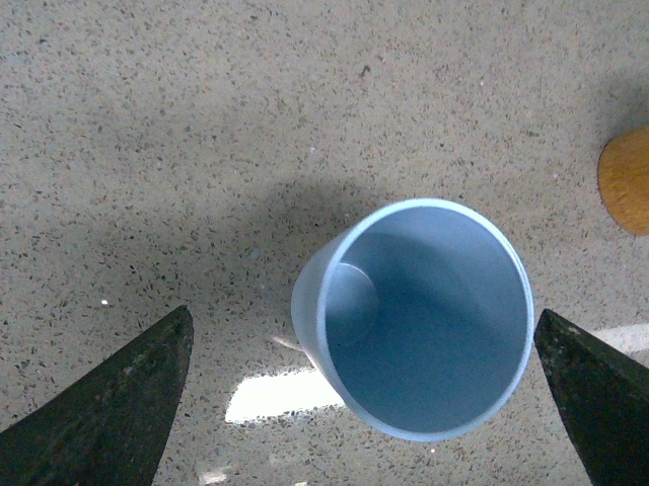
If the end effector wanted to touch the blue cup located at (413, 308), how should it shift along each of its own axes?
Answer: 35 millimetres to the right; 55 millimetres down; 80 millimetres forward
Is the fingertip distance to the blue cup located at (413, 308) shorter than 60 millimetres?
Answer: No
